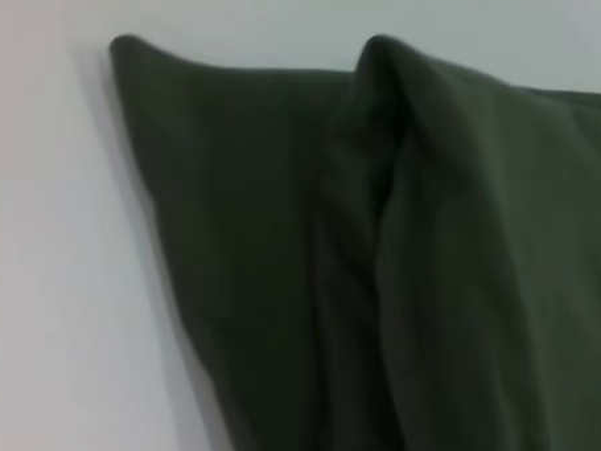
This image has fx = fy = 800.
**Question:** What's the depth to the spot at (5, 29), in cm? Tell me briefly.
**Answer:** About 27.2cm from the camera.

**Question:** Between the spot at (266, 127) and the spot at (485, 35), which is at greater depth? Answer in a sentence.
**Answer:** My answer is the spot at (485, 35).

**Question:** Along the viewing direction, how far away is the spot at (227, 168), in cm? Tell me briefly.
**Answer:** 27.3cm, roughly.

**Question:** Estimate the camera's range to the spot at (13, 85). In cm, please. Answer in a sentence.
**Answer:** It's roughly 26.0cm from the lens.

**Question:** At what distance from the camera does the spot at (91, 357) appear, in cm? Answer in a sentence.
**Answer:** It's about 21.9cm away.

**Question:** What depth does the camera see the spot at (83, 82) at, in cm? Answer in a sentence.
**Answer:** I'd say 27.3cm.

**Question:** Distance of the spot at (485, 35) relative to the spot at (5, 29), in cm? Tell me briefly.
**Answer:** Somewhere around 22.8cm.

